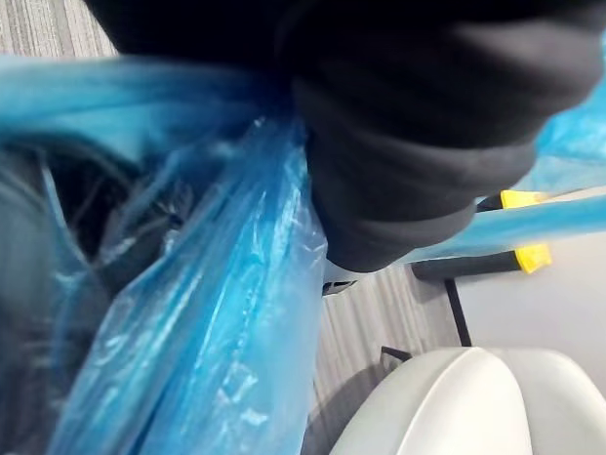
Compare point x=56, y=402 with point x=354, y=317: which one is closer to the camera?
Point x=56, y=402.
In three-dimensional space, how far apart are point x=54, y=37 and point x=56, y=402?
Around 71.9 centimetres.
Distance from point x=599, y=432 to point x=55, y=402?
Around 108.0 centimetres.
